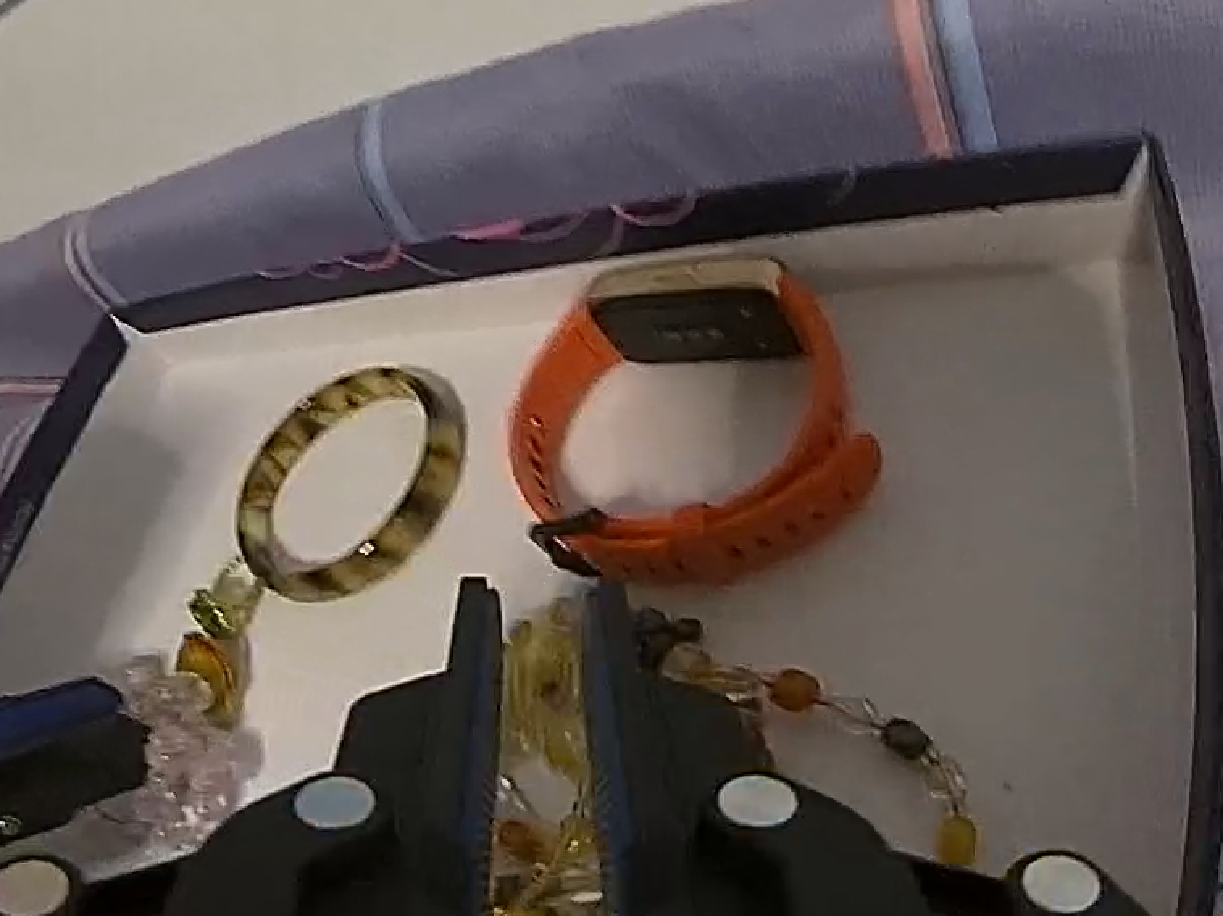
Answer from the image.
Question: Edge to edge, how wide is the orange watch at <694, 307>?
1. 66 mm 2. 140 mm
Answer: 1. 66 mm

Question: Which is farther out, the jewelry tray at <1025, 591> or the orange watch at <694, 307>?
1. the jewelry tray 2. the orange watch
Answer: 2. the orange watch

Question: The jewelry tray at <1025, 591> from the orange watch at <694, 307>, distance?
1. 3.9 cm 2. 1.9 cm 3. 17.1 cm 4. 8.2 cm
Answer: 4. 8.2 cm

